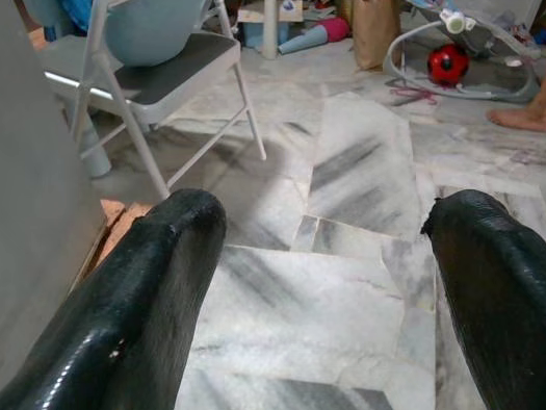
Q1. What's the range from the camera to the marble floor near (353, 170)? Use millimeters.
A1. Maybe 1329 mm.

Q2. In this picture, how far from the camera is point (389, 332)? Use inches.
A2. It's 36.9 in away.

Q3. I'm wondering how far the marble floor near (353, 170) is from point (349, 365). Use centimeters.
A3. Best guess: 63.4 cm.

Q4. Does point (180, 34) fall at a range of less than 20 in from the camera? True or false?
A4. false

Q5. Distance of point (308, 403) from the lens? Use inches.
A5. I'd say 33.2 in.

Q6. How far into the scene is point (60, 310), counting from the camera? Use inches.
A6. I'd say 2.5 in.

